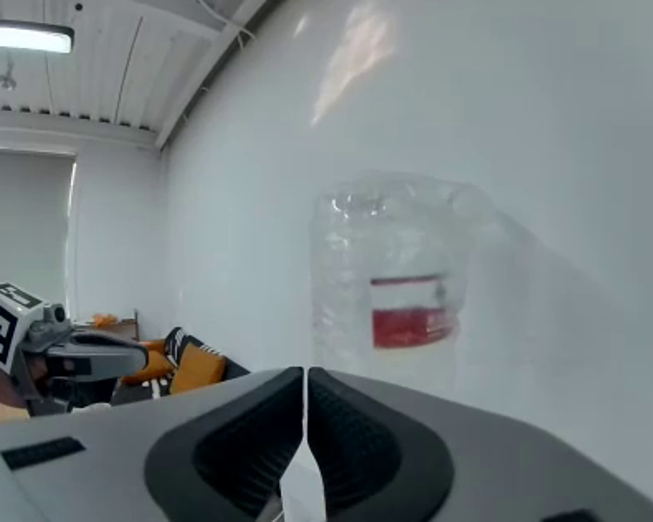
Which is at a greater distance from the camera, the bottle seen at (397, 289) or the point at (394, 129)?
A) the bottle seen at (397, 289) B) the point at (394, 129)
B
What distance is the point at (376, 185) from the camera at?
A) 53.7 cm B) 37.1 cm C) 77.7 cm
B
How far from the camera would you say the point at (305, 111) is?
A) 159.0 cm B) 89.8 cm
B
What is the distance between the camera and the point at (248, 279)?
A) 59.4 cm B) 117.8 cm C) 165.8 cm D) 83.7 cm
B
